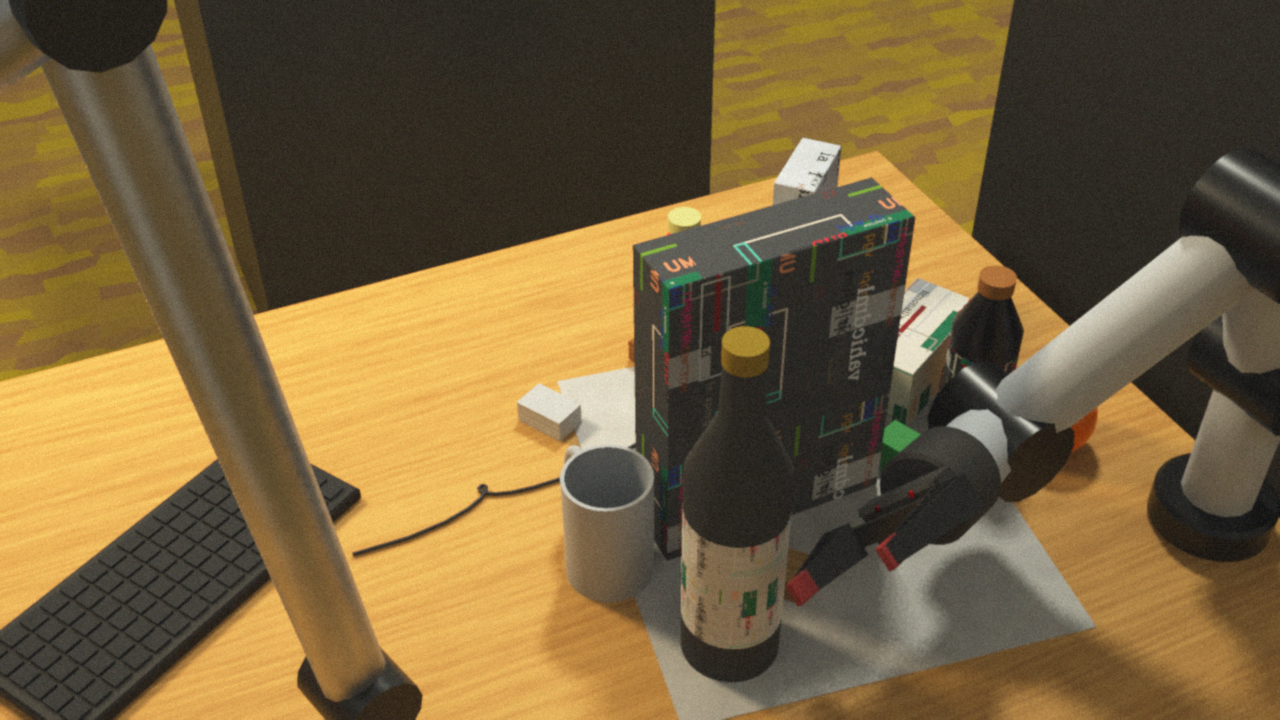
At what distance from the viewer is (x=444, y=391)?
4.248ft

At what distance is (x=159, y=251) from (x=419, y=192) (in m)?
1.903

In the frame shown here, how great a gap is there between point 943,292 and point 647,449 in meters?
0.364

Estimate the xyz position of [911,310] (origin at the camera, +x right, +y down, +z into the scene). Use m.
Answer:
(0.249, -0.045, 1.271)

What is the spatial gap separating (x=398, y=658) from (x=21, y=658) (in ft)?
0.926

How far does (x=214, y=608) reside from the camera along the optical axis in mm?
1082

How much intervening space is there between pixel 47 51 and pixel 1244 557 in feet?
3.188

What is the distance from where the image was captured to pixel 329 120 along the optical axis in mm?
2329

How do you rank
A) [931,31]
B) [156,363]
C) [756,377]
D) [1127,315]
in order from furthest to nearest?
[931,31] → [156,363] → [1127,315] → [756,377]

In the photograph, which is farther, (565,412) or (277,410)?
(565,412)

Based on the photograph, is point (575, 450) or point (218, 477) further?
point (218, 477)

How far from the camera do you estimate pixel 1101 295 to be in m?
1.574

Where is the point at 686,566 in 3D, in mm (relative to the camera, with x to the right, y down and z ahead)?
(33, 147, 991)

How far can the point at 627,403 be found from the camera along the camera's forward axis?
1.279m

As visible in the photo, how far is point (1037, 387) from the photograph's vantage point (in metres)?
1.017

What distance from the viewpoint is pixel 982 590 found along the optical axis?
1.107 metres

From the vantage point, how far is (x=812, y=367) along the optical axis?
106.6cm
